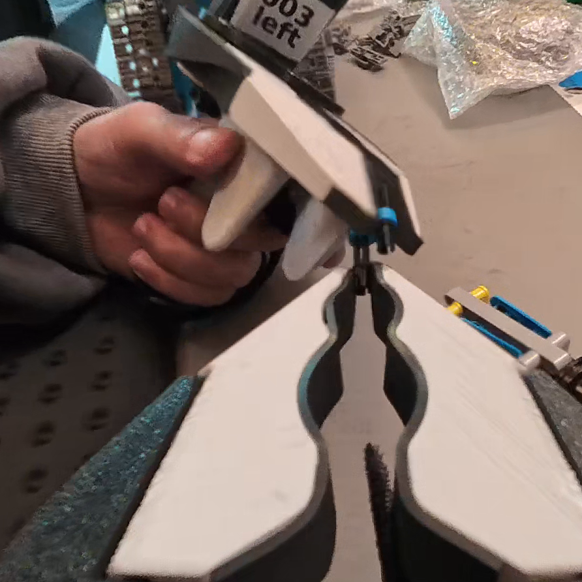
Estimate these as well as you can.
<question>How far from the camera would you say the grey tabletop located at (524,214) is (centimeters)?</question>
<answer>Depth: 28.9 centimeters.</answer>
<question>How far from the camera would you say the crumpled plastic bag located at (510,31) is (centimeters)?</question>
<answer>Depth: 34.8 centimeters.</answer>
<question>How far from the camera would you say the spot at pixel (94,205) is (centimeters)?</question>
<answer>Depth: 27.4 centimeters.</answer>
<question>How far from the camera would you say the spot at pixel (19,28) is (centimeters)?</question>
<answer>Depth: 111.8 centimeters.</answer>
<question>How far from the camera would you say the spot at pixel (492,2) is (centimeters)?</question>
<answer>Depth: 37.4 centimeters.</answer>
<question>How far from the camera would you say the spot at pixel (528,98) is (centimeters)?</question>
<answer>Depth: 36.7 centimeters.</answer>
